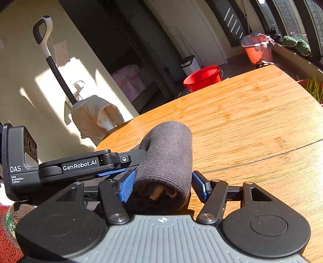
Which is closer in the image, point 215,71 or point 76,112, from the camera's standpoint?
point 76,112

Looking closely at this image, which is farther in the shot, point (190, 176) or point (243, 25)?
point (243, 25)

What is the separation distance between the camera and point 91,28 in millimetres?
1208

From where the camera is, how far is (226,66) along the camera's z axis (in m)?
1.981

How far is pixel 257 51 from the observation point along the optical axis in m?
1.311

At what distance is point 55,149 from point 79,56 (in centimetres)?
61.2

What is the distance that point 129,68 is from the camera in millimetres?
2006

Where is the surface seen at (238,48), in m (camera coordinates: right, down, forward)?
(1.194, -1.383, 1.859)

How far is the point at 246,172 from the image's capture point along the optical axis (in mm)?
145

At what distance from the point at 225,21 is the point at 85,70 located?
2.150m

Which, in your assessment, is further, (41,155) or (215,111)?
(41,155)

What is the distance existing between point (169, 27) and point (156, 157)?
255.8 cm

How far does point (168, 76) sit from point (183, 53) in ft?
2.434

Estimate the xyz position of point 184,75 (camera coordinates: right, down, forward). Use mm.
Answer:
(325, -886, 2093)

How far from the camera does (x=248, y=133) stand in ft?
0.598

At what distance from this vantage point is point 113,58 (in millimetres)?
1667

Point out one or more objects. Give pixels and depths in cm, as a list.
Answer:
- roll (169, 153): 12.9 cm

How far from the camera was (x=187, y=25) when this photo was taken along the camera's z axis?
6.119ft
